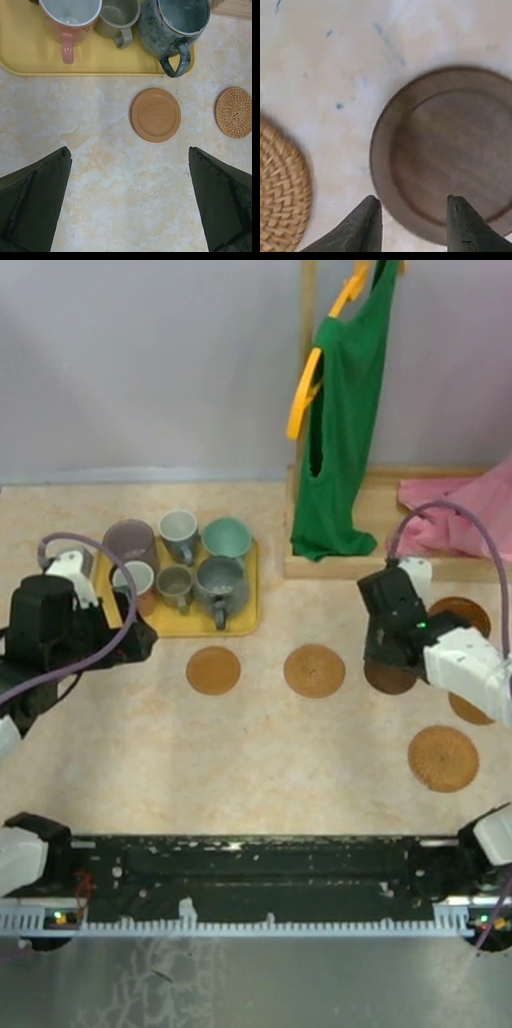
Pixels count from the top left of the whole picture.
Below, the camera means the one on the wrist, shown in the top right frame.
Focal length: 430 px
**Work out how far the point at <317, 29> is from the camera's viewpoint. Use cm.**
21.2 centimeters

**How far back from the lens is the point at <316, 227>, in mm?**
226 millimeters

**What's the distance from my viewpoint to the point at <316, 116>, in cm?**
21.8 centimeters

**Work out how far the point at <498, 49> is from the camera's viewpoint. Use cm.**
20.3 centimeters

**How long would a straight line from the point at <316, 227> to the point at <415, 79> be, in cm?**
9.2 centimeters

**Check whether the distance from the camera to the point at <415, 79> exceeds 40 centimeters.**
no

